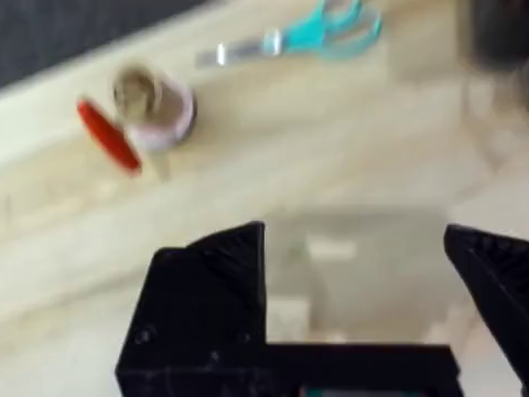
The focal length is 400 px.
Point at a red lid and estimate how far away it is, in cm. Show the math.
Pixel: (106, 135)
Endpoints: (77, 105), (139, 167)
Apparent span = √((139 − 77)² + (167 − 105)²) = 88 px
Real span ≈ 7.0 cm
Depth = focal length × real span / apparent span = 400 × 7.0 / 88 = 31.8 cm
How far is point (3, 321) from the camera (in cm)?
44.8
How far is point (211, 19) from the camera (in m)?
0.479
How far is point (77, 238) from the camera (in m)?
0.450
